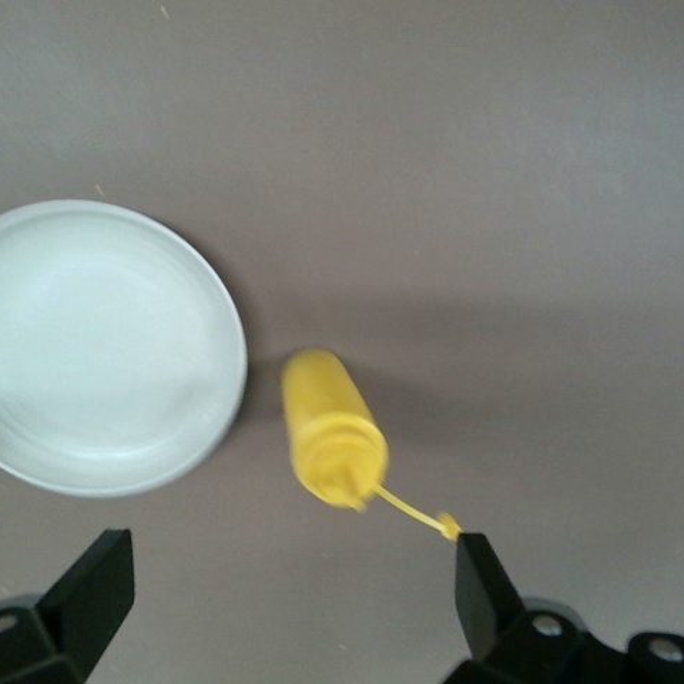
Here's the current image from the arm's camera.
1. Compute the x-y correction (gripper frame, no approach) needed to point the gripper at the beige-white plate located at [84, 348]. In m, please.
Left: 0.160 m, then up: 0.032 m
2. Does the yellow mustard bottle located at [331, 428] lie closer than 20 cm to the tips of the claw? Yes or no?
Yes
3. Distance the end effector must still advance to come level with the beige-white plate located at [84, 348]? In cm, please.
22.0 cm
